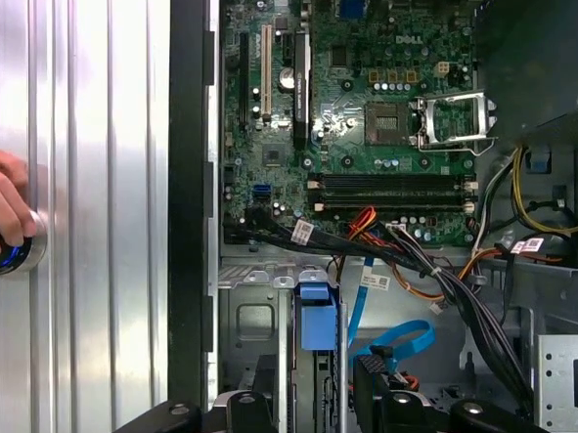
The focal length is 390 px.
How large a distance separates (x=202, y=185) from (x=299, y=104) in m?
0.128

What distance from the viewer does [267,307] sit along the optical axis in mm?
384

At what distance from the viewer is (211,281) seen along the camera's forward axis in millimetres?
221

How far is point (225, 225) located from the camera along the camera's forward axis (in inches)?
13.92

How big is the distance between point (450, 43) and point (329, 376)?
33.3 cm

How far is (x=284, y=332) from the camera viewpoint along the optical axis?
9.14 inches

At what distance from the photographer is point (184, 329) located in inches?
8.39

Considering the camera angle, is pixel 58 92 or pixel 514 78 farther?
pixel 58 92

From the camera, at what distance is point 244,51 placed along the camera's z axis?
0.373m

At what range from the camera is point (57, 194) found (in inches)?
15.37

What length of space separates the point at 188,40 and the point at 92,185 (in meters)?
0.234

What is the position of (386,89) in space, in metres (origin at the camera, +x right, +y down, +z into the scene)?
(0.094, -0.122, 0.374)

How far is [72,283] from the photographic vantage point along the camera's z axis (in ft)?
1.276

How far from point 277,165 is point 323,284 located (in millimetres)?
170

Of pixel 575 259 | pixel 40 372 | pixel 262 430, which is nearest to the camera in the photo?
pixel 262 430

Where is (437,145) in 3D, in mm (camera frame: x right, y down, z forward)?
(144, -69, 374)

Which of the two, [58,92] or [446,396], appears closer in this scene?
[446,396]

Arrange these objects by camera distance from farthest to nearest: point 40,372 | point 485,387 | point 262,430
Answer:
point 40,372 → point 485,387 → point 262,430

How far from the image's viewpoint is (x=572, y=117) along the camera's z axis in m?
0.272

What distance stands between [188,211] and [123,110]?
234 mm

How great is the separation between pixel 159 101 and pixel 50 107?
110mm

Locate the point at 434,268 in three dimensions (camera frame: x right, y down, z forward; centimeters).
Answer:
(11.6, 4.1, 30.7)

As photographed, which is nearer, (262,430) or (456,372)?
(262,430)
